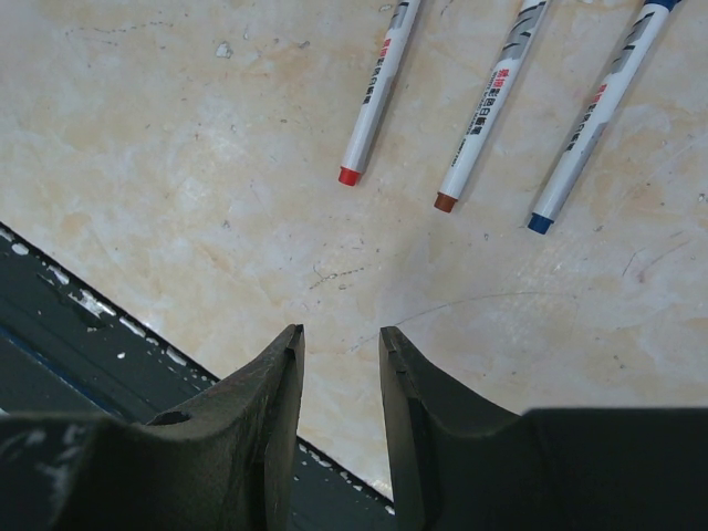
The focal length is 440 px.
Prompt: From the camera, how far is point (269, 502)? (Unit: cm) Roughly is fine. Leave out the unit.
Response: 8

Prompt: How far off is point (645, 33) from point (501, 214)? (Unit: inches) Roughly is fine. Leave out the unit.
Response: 4

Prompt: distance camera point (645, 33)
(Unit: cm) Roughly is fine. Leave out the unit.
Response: 17

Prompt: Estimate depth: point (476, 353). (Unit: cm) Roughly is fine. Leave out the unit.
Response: 22

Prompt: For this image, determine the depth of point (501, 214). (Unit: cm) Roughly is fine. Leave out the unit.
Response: 21

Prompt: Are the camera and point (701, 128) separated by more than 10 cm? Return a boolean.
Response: true

